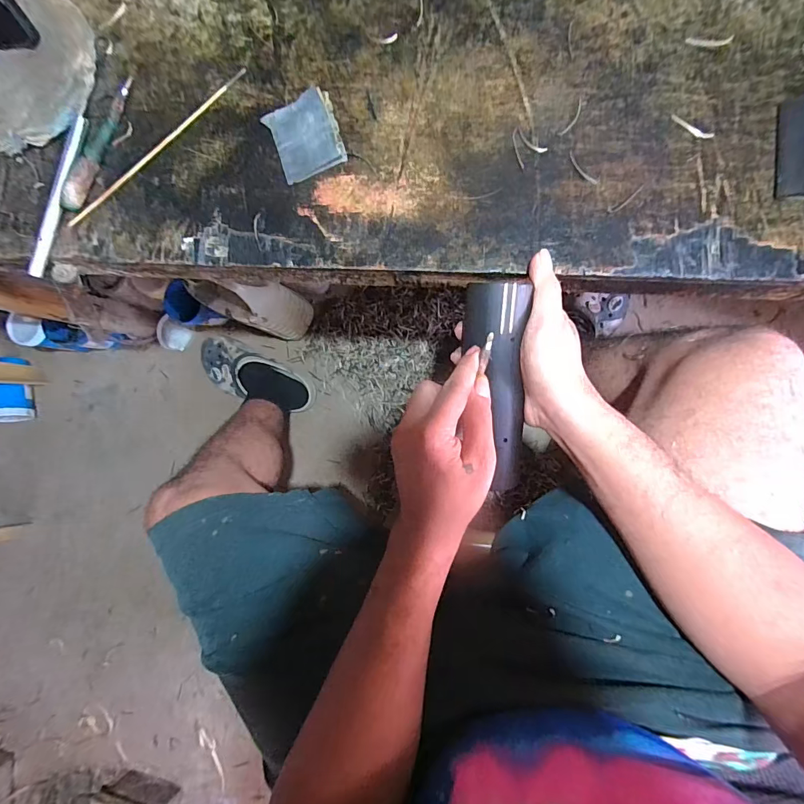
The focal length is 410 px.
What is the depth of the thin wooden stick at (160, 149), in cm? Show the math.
Edge pixels: (69, 227), (246, 71)
True size across the view: about 23.0 cm
Size in the image = sqrt((246 - 69)^2 + (227 - 71)^2) = 236 px
Depth = focal length * true size / size in the image = 410 * 23.0 / 236 = 40.0 cm
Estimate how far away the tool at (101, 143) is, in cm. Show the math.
Edge pixels: (128, 77), (69, 211)
True size across the view: about 14.4 cm
Size in the image = sqrt((128 - 69)^2 + (211 - 77)^2) = 146 px
Depth = focal length * true size / size in the image = 410 * 14.4 / 146 = 40.4 cm
